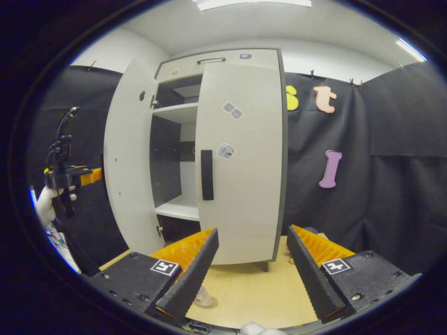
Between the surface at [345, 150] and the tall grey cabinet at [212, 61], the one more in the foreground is the tall grey cabinet at [212, 61].
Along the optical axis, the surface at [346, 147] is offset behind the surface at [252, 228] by 327 mm.
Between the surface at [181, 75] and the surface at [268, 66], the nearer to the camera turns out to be the surface at [268, 66].
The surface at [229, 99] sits 380 mm from the camera.
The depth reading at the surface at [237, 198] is 423 mm.
